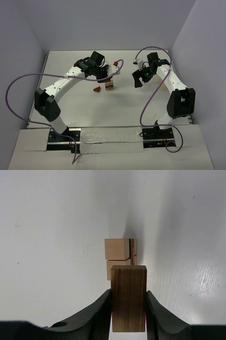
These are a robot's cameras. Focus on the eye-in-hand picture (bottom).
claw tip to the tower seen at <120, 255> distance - 4 inches
